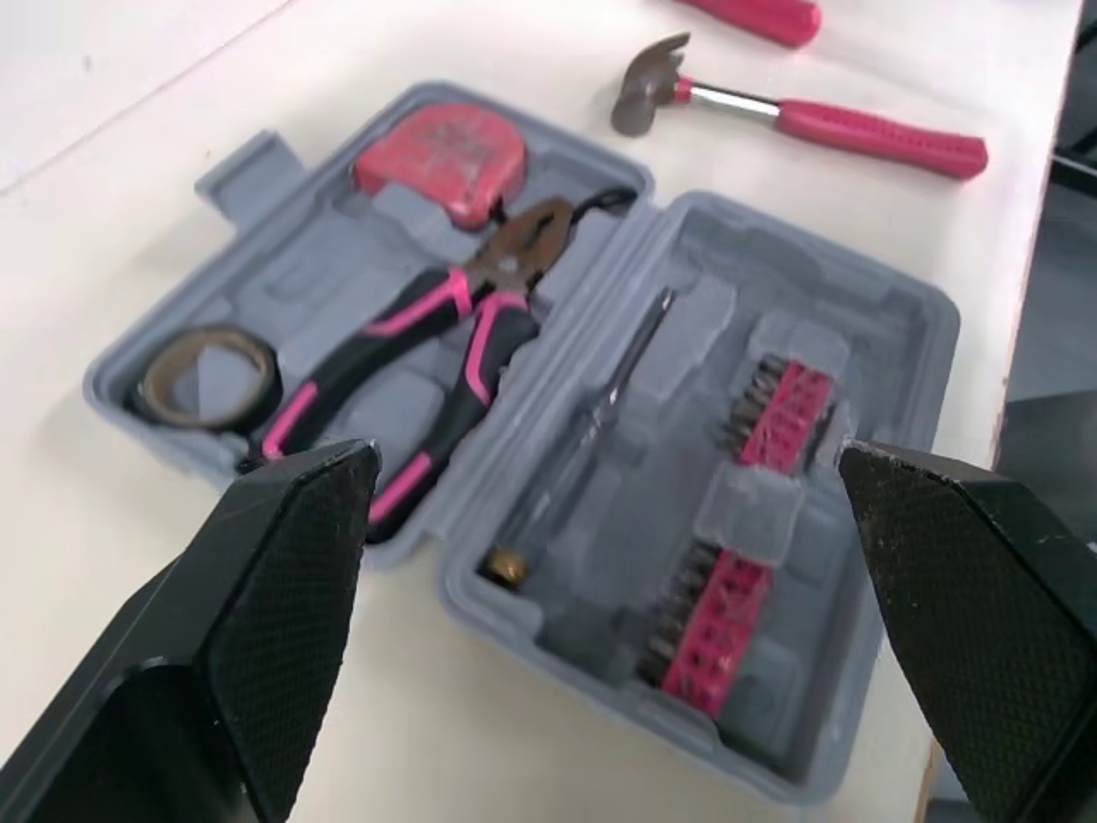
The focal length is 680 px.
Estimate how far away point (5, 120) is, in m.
0.291
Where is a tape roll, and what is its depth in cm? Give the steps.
Location: (155, 395)
Endpoints: (145, 371), (282, 385)
Size in the image = √((282 - 145)² + (385 - 371)²) = 138 px
Real size ≈ 4.4 cm
Depth = focal length · real size / size in the image = 680 · 4.4 / 138 = 21.7 cm
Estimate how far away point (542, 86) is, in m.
0.338
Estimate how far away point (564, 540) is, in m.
0.208
